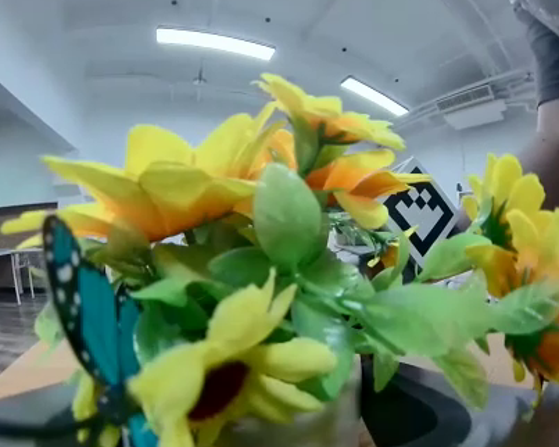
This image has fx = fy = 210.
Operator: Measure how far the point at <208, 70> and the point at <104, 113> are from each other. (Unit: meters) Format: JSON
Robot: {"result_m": 1.658}
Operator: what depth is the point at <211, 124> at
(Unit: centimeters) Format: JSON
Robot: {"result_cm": 310.9}
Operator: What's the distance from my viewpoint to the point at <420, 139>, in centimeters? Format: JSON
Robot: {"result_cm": 371.2}
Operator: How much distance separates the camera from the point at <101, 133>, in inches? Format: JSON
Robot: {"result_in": 95.8}
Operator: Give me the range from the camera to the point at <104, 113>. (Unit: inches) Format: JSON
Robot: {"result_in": 95.8}
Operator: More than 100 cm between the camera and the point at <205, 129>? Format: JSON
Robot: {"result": true}
